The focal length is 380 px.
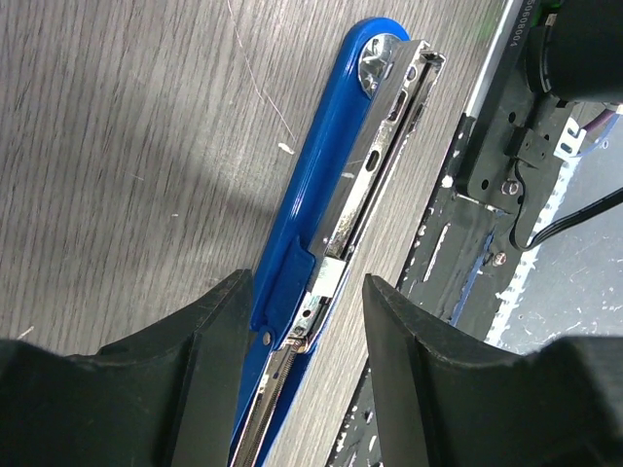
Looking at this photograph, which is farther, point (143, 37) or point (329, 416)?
point (329, 416)

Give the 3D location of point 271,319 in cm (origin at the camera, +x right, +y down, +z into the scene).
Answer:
(-1.8, 3.7, 17.0)

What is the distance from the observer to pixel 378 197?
6.25 inches

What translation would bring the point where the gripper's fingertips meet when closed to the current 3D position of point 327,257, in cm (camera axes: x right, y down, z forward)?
(0.9, -0.8, 0.6)

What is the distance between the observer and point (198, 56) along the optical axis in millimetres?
138

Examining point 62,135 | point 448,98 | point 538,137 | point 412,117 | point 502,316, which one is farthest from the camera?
point 502,316

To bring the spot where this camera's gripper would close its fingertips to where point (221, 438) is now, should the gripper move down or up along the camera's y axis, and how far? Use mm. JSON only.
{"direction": "down", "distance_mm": 36}

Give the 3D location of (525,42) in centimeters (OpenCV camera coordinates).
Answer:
(11.5, -10.4, 20.4)

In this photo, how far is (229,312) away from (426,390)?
58 mm

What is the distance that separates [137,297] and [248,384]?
62 millimetres

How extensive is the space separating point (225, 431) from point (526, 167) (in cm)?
22.6

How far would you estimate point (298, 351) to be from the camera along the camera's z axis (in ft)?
0.564

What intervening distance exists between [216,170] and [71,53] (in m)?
0.060

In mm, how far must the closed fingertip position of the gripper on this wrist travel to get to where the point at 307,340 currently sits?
35

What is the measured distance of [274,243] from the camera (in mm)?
173

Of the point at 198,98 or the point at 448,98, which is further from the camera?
the point at 448,98

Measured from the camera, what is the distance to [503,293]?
282mm

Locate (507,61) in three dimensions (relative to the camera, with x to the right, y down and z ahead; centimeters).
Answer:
(10.8, -9.6, 20.8)

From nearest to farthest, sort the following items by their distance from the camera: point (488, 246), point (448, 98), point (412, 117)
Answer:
point (412, 117)
point (448, 98)
point (488, 246)

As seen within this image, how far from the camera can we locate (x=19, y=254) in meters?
0.131

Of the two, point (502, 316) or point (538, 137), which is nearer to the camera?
point (538, 137)

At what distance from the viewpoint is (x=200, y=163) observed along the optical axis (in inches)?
5.92

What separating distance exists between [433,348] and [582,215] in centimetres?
20.8

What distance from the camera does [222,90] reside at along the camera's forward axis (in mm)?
146

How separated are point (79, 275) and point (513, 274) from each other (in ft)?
0.899

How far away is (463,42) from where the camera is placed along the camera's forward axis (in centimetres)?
19.5

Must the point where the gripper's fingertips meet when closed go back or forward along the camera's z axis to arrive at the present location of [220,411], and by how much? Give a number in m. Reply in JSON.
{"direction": "back", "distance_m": 0.052}
